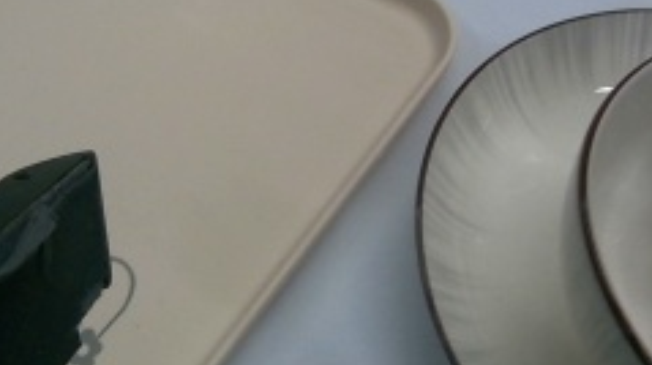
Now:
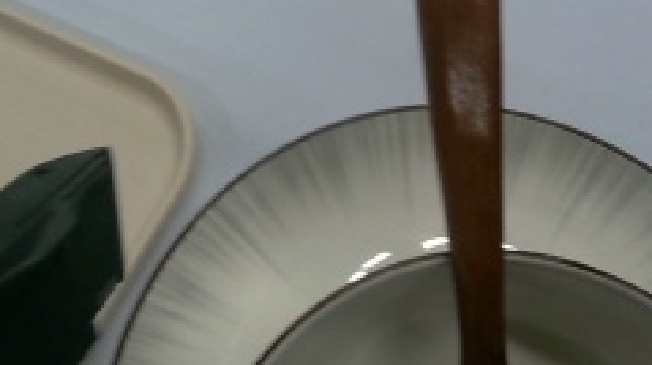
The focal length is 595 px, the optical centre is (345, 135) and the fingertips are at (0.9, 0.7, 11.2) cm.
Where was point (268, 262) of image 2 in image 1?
[523, 117]
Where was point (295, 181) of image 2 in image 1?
[554, 53]
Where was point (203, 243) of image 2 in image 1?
[484, 86]
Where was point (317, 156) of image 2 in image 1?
[574, 35]
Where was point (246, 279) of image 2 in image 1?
[507, 128]
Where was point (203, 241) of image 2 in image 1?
[485, 84]
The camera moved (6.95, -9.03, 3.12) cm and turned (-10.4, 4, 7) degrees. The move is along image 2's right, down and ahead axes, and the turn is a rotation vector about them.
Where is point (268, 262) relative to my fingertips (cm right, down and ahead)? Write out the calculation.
In image 1: (523, 117)
Lens distortion: small
Without the rotation = (523, 117) rotated by (10.4, -4, -7) degrees = (472, -11)
Shift in y = -11 - 262 = -273 px
Pixels from centre = -11 - 135 = -146 px
Depth = (focal length * move down - pixels from centre * move ahead) / shift = (595 * (-9.03) - (-146) * 3.12) / (-273) = (-5372.85 - (-455.52)) / (-273) = -4917.33 / (-273) = 18.0 cm
Right of the camera = (x - centre x) * depth / focal length = (268 - 345) * 18.0 / 595 = -2.3 cm
Down from the camera = (y - centre y) * depth / focal length = (262 - 135) * 18.0 / 595 = 3.8 cm
Offset = (right, down, depth) - fingertips = (-2.3, 3.8, 18.0) - (0.9, 0.7, 11.2) = (-3.2, 3.1, 6.8) cm
Between the fingers? no
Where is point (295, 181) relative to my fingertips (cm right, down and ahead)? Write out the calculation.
In image 1: (554, 53)
Lens distortion: small
Without the rotation = (554, 53) rotated by (10.4, -4, -7) degrees = (498, -81)
Shift in y = -81 - 181 = -262 px
Pixels from centre = -81 - 135 = -216 px
Depth = (focal length * move down - pixels from centre * move ahead) / shift = (595 * (-9.03) - (-216) * 3.12) / (-262) = (-5372.85 - (-673.92)) / (-262) = -4698.93 / (-262) = 17.9 cm
Right of the camera = (x - centre x) * depth / focal length = (295 - 345) * 17.9 / 595 = -1.5 cm
Down from the camera = (y - centre y) * depth / focal length = (181 - 135) * 17.9 / 595 = 1.4 cm
Offset = (right, down, depth) - fingertips = (-1.5, 1.4, 17.9) - (0.9, 0.7, 11.2) = (-2.4, 0.7, 6.7) cm
Between the fingers? no
